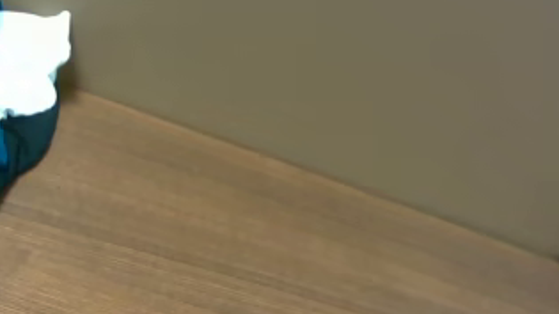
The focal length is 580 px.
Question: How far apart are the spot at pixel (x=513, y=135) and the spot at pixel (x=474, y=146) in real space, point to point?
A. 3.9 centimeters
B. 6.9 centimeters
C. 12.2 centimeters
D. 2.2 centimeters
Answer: A.

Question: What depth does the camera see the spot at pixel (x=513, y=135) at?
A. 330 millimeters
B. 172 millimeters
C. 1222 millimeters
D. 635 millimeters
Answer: D.

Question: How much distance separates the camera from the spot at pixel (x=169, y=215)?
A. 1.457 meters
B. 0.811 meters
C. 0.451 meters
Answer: C.

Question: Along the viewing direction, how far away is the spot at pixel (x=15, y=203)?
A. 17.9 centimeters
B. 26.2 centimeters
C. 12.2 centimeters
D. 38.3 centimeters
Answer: D.

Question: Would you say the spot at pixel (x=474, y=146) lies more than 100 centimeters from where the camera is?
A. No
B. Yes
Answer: A.

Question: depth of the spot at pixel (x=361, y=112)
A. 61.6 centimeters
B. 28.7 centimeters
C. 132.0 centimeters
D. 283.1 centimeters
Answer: A.

